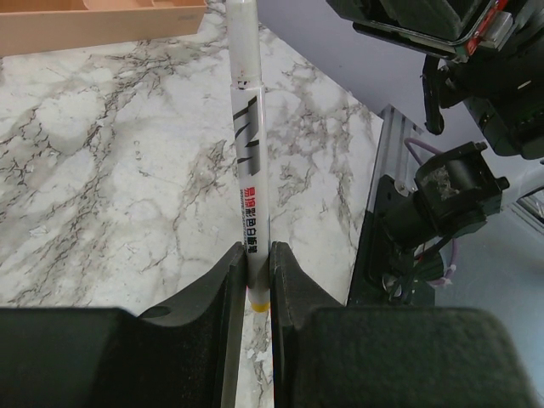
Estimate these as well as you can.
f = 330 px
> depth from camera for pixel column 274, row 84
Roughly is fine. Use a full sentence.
The depth of pixel column 274, row 84 is 50 centimeters.
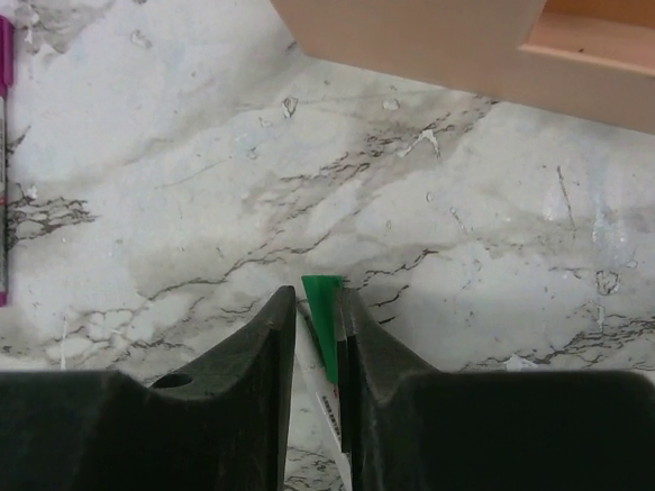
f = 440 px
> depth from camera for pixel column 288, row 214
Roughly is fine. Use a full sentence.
The depth of pixel column 288, row 214 is 18 centimeters.
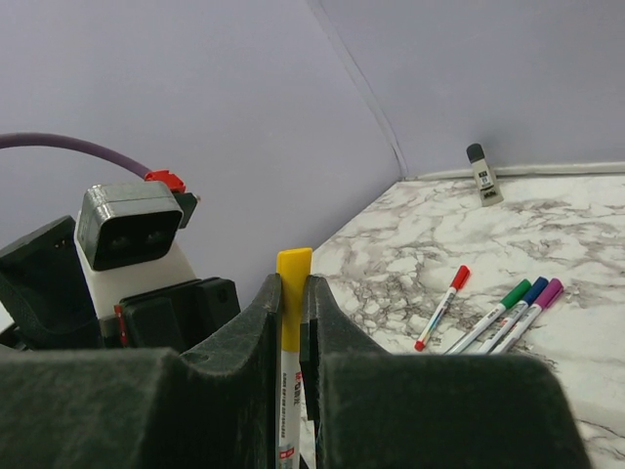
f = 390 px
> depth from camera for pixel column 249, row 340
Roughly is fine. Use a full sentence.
The depth of pixel column 249, row 340 is 8 centimeters.
